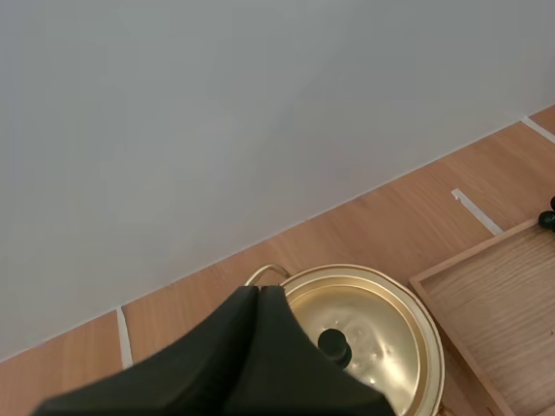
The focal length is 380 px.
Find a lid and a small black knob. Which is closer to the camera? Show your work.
Lid: pixel (369, 325), depth: about 32.3 cm
Small black knob: pixel (333, 344), depth: about 29.4 cm
Depths: 29.4 < 32.3
Answer: small black knob
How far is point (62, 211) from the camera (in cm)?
35.4
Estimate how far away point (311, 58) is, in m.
0.35
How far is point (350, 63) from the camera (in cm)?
37.1
